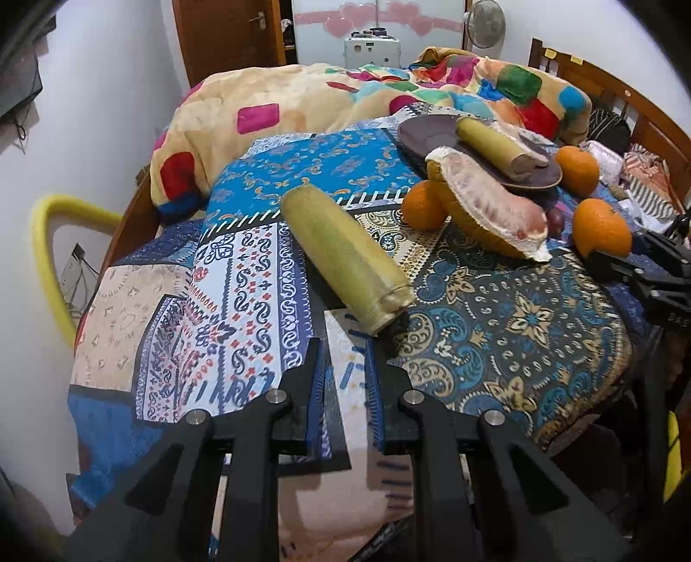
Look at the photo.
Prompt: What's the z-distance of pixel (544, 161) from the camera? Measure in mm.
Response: 217 mm.

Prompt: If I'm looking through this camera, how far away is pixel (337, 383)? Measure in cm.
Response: 11.9 cm.

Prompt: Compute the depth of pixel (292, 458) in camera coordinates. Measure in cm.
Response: 9.7 cm.

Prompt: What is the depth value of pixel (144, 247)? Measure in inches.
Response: 14.0 in.

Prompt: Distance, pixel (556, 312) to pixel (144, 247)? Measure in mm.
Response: 536 mm.

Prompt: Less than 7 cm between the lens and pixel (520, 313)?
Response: No.

